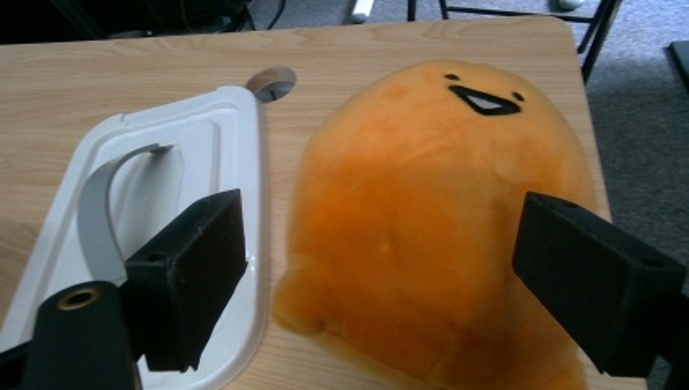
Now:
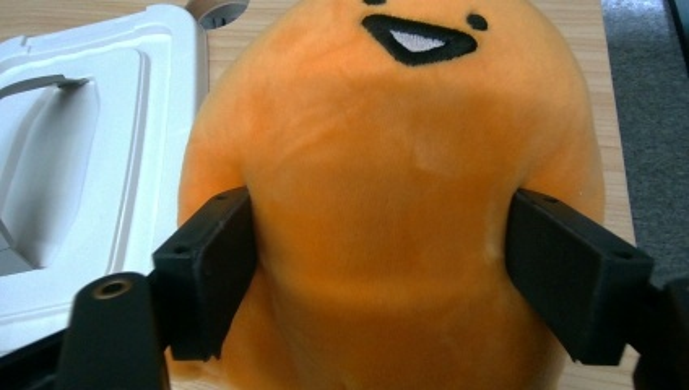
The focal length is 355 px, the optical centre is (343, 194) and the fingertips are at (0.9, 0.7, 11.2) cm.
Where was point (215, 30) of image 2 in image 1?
[270, 103]
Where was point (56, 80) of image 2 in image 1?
[151, 147]
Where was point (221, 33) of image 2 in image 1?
[275, 106]
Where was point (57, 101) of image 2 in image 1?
[150, 163]
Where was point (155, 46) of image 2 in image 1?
[224, 118]
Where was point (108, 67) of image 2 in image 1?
[188, 135]
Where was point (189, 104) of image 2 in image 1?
[254, 163]
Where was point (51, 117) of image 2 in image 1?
[146, 176]
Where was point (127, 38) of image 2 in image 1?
[202, 112]
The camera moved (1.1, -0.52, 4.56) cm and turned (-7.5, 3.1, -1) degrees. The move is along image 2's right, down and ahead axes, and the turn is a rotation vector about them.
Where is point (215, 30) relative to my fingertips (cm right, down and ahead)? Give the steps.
Match in image 1: (270, 103)
Lens distortion: small
Without the rotation = (270, 103) rotated by (7.5, -3.1, 1) degrees = (248, 48)
Shift in x = 248 - 215 = 33 px
Pixels from centre = 248 - 343 = -95 px
Depth = (focal length * move right - pixels from centre * move ahead) / shift = (355 * 1.1 - (-95) * 4.56) / 33 = (390.5 - (-433.2)) / 33 = 823.7 / 33 = 25.0 cm
Right of the camera: about -9.1 cm
Down from the camera: about -11.7 cm
From the fingertips = (right, down, depth) - fingertips = (-9.1, -11.7, 25.0) - (0.9, 0.7, 11.2) = (-10.0, -12.4, 13.8) cm
Is that point where the fingertips would close? no
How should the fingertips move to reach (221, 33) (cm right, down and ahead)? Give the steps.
Match in image 1: (275, 106)
Lens distortion: small
Without the rotation = (275, 106) rotated by (7.5, -3.1, 1) degrees = (253, 52)
Shift in x = 253 - 221 = 32 px
Pixels from centre = 253 - 343 = -90 px
Depth = (focal length * move right - pixels from centre * move ahead) / shift = (355 * 1.1 - (-90) * 4.56) / 32 = (390.5 - (-410.4)) / 32 = 800.9 / 32 = 25.0 cm
Right of the camera: about -8.7 cm
Down from the camera: about -11.5 cm
From the fingertips = (right, down, depth) - fingertips = (-8.7, -11.5, 25.0) - (0.9, 0.7, 11.2) = (-9.6, -12.2, 13.8) cm
Is that point where the fingertips would close? no
